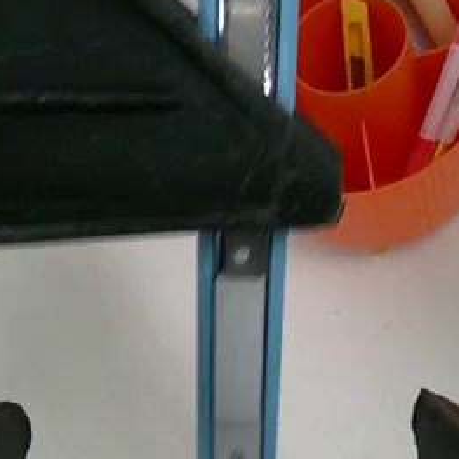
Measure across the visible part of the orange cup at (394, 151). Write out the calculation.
Real size ~ 12.5 cm
Opposite edges: (390, 246), (402, 15)
Size in the image = sqrt((402 - 390)**2 + (246 - 15)**2) = 231 px
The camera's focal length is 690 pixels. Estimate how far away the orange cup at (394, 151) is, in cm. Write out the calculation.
Distance from the camera = focal length * real size / size in the image = 690 * 12.5 / 231 = 37.3 cm
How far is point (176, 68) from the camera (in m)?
0.121
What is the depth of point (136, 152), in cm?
12.5
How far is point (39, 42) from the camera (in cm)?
11.7
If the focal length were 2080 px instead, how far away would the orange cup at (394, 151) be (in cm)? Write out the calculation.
Distance from the camera = focal length * real size / size in the image = 2080 * 12.5 / 231 = 112.6 cm
